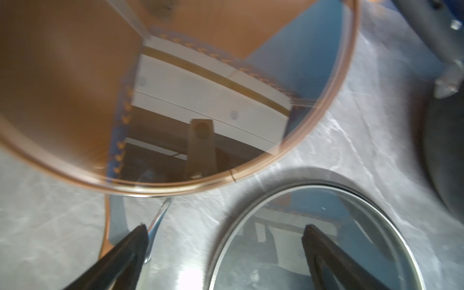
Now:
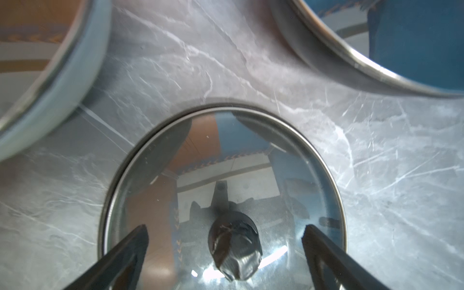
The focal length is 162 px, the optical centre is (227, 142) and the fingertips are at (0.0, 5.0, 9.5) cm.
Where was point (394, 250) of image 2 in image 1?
out of view
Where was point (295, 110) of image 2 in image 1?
[403, 222]
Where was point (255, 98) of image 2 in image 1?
[372, 193]
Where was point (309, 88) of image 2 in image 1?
[421, 207]
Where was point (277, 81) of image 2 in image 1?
[395, 187]
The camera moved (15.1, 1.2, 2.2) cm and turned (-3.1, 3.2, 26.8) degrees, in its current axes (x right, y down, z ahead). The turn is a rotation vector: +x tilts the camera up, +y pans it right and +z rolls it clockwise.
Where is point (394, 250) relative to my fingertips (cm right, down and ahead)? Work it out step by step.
In image 1: out of view, so can't triangulate
Estimated depth ≈ 19.9 cm
Right of the camera ≈ 20.6 cm
Down from the camera ≈ 12.5 cm
From the fingertips = (right, down, depth) - fingertips = (20.6, 12.5, 19.9) - (0.0, 5.0, 9.5) = (20.6, 7.5, 10.4) cm
Would closing now pinch that exact spot? no
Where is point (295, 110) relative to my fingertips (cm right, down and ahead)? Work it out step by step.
In image 1: (403, 222)
Lens distortion: small
With the camera's turn undone = (403, 222) rotated by (3.1, -3.2, -26.8) degrees = (396, 128)
Disparity in x = 396 - 295 = 101 px
Pixels from centre = 396 - 227 = 169 px
Depth = (focal length × move right - pixels from centre × move ahead) / disparity = (162 × 15.1 - 169 × 2.2) / 101 = (2446.2 - 371.8) / 101 = 2074.4 / 101 = 20.5 cm
Right of the camera ≈ 8.7 cm
Down from the camera ≈ -3.8 cm
From the fingertips = (right, down, depth) - fingertips = (8.7, -3.8, 20.5) - (0.0, 5.0, 9.5) = (8.7, -8.8, 11.0) cm
Would closing now pinch that exact spot? no
